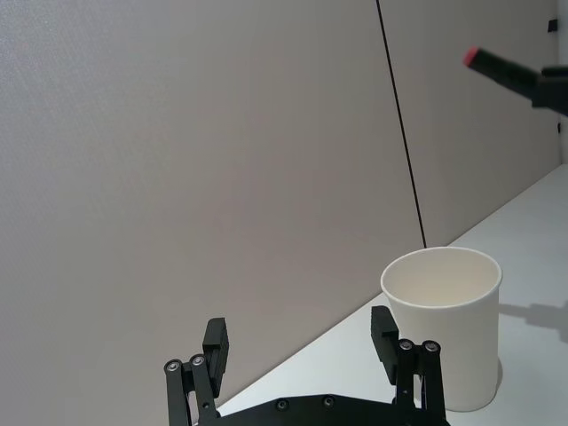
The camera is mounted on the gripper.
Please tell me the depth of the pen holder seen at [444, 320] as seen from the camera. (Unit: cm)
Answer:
about 24.0 cm
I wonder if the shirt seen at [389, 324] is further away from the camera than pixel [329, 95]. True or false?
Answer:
shirt not found
